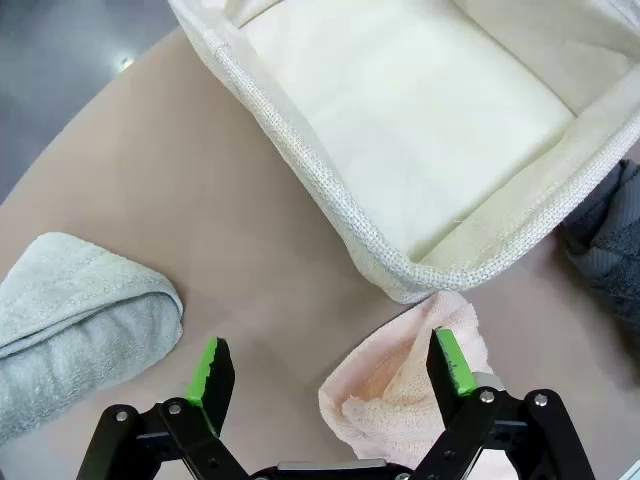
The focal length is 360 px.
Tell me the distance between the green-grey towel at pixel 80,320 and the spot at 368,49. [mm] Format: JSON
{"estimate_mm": 277}
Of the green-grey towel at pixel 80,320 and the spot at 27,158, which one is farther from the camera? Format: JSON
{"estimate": "spot at 27,158"}
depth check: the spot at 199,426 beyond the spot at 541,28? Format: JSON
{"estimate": false}
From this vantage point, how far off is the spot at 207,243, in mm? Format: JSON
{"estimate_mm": 263}
